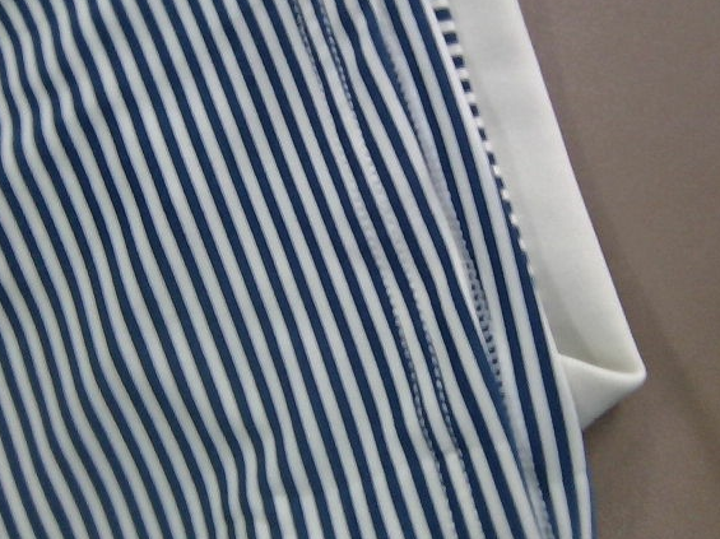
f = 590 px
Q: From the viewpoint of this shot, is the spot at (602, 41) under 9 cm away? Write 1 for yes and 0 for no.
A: 0
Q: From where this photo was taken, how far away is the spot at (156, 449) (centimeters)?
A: 15.2
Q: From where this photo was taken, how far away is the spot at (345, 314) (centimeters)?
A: 15.3
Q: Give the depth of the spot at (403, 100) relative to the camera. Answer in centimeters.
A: 15.2
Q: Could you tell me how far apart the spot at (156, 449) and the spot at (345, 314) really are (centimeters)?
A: 5.9
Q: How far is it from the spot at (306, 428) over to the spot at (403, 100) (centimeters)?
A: 8.8
